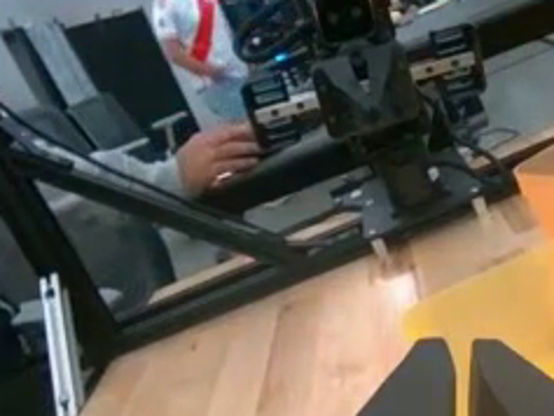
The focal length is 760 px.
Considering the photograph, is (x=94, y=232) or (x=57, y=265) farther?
(x=94, y=232)

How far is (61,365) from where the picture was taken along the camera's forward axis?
29.51 inches

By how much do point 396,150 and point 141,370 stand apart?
32.9 cm

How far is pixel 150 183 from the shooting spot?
79.2cm

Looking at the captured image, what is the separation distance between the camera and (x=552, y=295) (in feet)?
1.422

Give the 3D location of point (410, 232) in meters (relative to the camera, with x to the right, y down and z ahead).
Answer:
(0.137, 0.025, 0.756)

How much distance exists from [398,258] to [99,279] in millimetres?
398

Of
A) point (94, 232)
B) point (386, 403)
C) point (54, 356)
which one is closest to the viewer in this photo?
point (386, 403)

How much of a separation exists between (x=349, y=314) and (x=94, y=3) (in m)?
5.243

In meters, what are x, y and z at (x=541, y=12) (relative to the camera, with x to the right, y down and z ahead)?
(0.354, -0.262, 0.981)

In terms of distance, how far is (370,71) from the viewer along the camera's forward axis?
56.1cm

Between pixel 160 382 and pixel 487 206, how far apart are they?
0.356 metres

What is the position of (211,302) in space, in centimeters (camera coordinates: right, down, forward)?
(-6.5, 10.0, 80.9)

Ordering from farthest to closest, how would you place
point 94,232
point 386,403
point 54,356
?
point 94,232 → point 54,356 → point 386,403

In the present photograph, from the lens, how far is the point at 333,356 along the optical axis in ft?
1.923

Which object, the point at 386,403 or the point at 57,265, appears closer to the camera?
the point at 386,403

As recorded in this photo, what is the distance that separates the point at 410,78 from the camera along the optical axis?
0.574m

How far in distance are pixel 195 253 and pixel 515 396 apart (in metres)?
0.984

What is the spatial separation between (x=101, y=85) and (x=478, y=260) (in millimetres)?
5321

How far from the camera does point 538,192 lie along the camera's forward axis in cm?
58.2

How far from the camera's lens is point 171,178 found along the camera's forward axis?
808 millimetres

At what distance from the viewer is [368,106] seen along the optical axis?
547 mm
